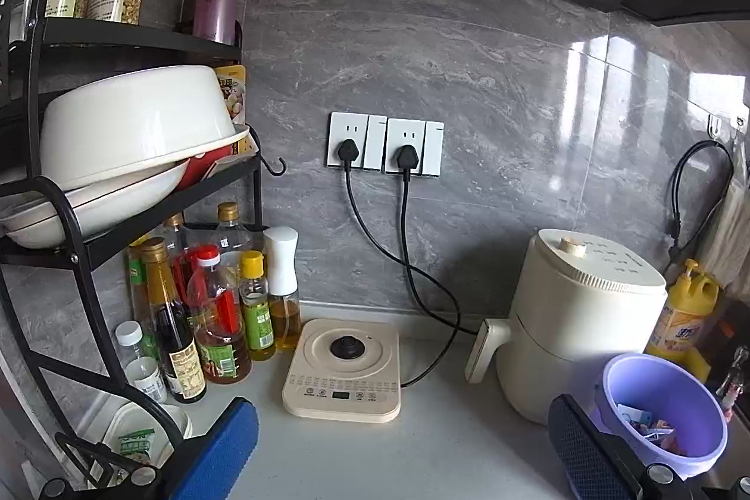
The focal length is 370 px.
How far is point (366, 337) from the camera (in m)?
0.628
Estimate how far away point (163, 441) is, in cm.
38.2
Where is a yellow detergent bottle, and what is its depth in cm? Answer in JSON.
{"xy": [690, 301], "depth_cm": 58.4}
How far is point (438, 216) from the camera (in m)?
0.588
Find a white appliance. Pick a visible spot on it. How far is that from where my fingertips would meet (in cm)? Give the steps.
Where the fingertips would meet: pixel (399, 393), depth: about 13.1 cm
White appliance: pixel (346, 368), depth: about 55.2 cm
Forward = object depth - fingertip depth = 55.2 - 13.1 = 42.1 cm
Right of the fingertips: about -8.2 cm
Down from the fingertips: about 7.4 cm
Total distance = sqrt(forward^2 + right^2 + down^2) = sqrt(42.1^2 + (-8.2)^2 + 7.4^2) = 43.5 cm
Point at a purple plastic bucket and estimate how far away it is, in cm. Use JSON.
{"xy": [644, 382], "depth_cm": 42.2}
